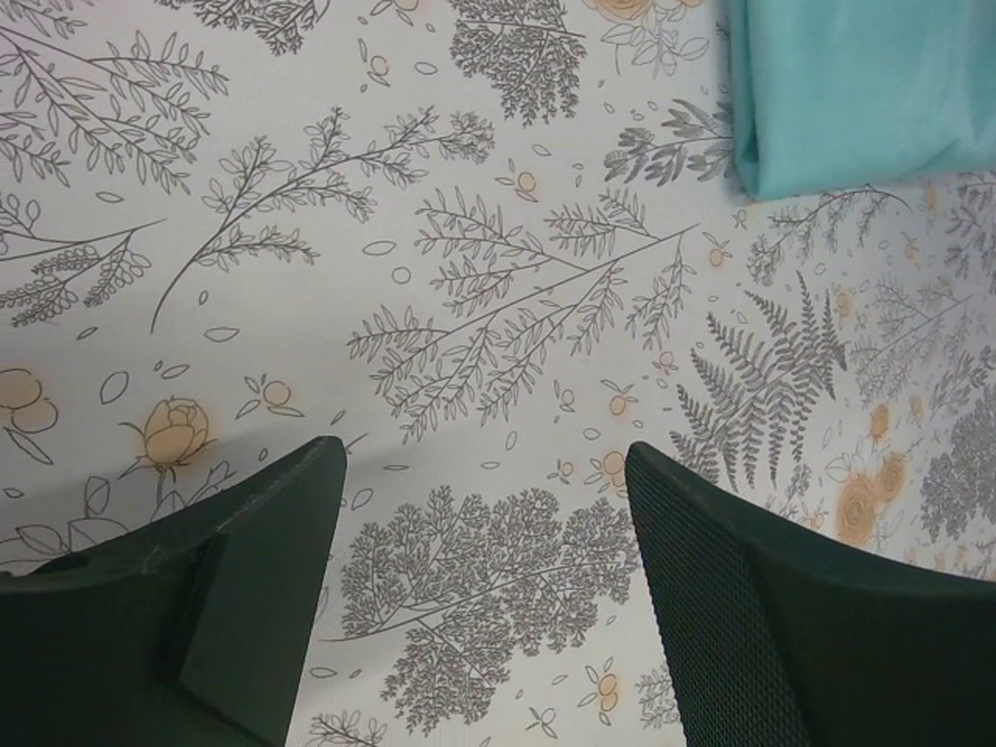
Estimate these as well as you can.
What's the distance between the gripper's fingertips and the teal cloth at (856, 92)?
I'd put it at 0.261 m.
